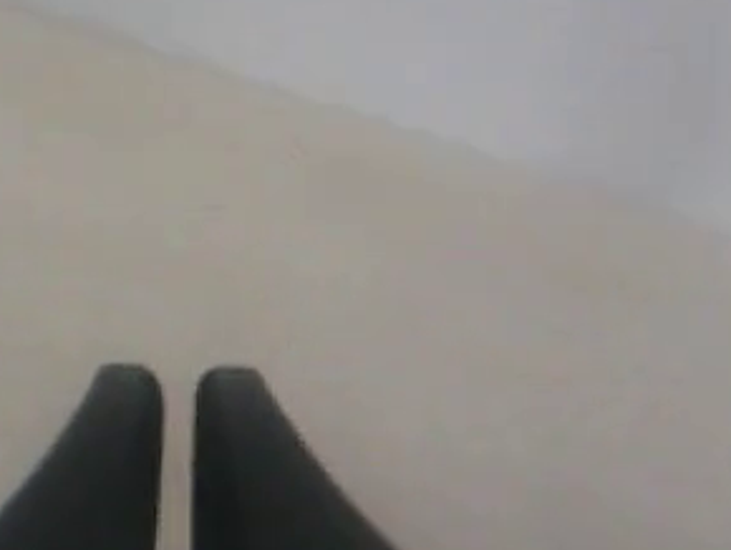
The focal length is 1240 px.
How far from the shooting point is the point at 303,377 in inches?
18.23

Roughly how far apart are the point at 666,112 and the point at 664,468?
18.1cm

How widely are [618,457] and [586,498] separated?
0.035m

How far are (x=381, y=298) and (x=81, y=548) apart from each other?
44.9cm

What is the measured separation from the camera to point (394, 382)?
484mm

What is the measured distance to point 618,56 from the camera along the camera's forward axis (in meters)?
0.584

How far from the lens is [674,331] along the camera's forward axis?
600 mm

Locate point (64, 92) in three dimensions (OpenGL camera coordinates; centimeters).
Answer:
(-14.1, 8.6, -56.8)

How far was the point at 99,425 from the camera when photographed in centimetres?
10.1

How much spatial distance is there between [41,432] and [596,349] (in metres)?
0.265

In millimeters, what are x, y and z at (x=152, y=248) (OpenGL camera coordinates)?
(-85, 10, -492)

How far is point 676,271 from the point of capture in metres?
0.653

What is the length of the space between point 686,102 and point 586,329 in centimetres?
12.0

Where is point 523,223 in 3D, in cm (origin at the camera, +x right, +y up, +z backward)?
(7.7, 2.6, -63.2)

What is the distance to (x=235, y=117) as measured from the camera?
607 millimetres

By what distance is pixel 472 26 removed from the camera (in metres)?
0.572

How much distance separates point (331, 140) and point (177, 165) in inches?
4.12

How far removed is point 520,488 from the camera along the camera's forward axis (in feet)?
1.510
